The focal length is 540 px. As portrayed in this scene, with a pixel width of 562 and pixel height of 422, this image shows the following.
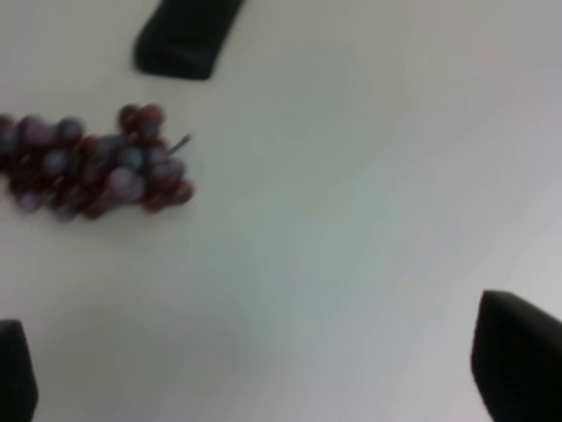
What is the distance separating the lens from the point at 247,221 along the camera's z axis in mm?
418

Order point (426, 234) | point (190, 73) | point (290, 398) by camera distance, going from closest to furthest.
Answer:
point (290, 398) → point (426, 234) → point (190, 73)

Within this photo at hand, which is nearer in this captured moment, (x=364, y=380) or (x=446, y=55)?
(x=364, y=380)

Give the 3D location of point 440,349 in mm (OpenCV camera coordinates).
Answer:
(104, 86, 367)

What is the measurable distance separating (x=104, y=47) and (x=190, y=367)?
1.029ft

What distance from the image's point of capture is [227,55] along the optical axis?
0.51m

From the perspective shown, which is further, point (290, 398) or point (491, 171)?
point (491, 171)

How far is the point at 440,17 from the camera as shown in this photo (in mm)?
532

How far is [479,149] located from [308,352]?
0.23 m

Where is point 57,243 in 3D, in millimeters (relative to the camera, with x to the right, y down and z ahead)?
(-171, 16, 406)

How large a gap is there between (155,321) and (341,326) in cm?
12.9

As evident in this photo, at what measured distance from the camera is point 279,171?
44.1cm

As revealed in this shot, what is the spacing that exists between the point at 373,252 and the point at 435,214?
0.198 ft

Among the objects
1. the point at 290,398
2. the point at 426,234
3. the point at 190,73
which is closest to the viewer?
the point at 290,398

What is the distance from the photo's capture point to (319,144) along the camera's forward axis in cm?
45.5

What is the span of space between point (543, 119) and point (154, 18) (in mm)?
355

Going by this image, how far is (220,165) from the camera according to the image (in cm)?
44.4

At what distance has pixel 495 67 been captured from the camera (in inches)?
19.62

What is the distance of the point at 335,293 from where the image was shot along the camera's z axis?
387mm

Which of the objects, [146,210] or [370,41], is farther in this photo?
[370,41]

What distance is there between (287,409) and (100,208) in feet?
0.62

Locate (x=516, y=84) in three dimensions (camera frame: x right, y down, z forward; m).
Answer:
(0.207, -0.123, 0.488)

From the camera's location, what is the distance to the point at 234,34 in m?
0.52
